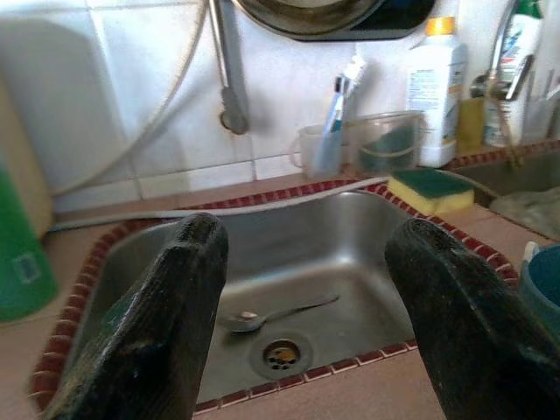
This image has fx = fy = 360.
Estimate the distance that separates the spoon at x=246, y=323 and the surface at x=528, y=143. Round it.
0.62 metres.
Tell me the distance from the viewpoint to the spoon at x=246, y=323. Round it.
0.52 metres.
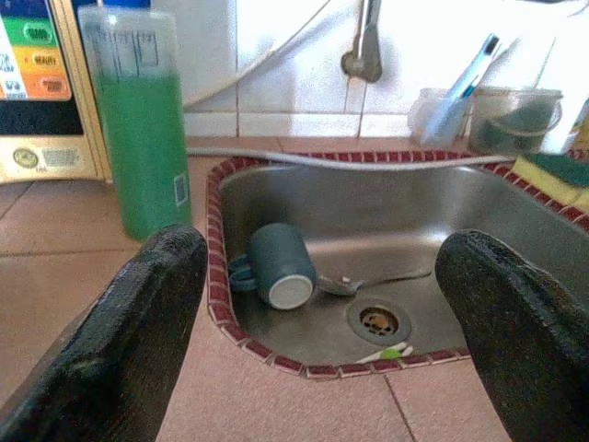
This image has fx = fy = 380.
Estimate the distance that separates the spoon at x=341, y=288 and the drain at x=377, y=320. Round it.
0.06 metres.
Tell me the distance from the viewpoint to the surface at x=79, y=190. Round it.
0.37 metres.
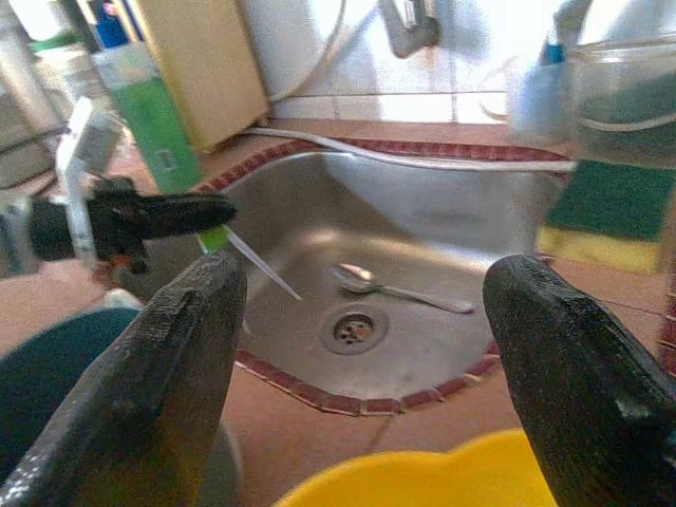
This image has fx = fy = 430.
Estimate the distance that separates the surface at x=428, y=439 and the surface at x=344, y=322. Round it.
0.32 metres.
Tell me the distance from the viewpoint to the surface at x=428, y=439. Round it.
0.20 metres.
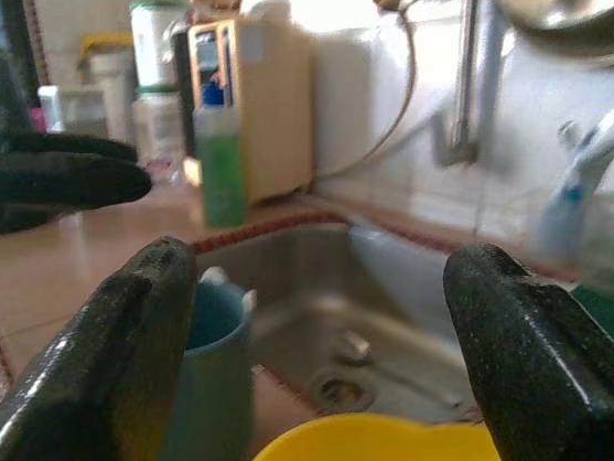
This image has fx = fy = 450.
Estimate the distance that separates the mug at x=205, y=374 and the surface at x=593, y=301. Round it.
0.34 metres.
Tell me the distance from the viewpoint to the mug at x=205, y=374. Round it.
0.20 metres.
